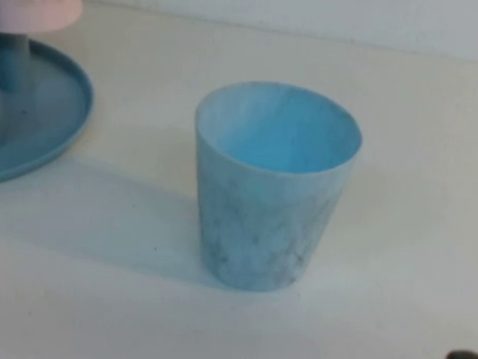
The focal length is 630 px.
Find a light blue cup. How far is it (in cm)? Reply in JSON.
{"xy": [279, 145], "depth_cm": 34.5}
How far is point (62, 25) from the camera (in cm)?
40.5
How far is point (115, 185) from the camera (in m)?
0.381
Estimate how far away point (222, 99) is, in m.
0.320
